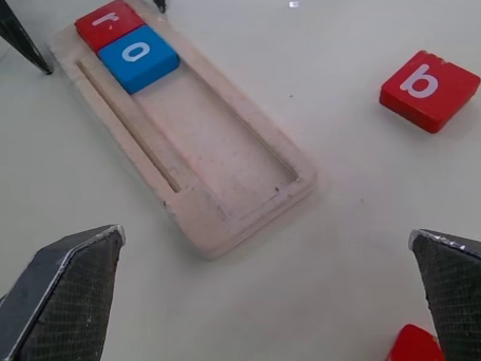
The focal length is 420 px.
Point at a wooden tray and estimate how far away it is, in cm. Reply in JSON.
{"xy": [219, 165], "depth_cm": 17.7}
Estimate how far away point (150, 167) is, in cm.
18.4
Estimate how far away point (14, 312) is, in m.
0.06
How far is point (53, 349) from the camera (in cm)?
6.4
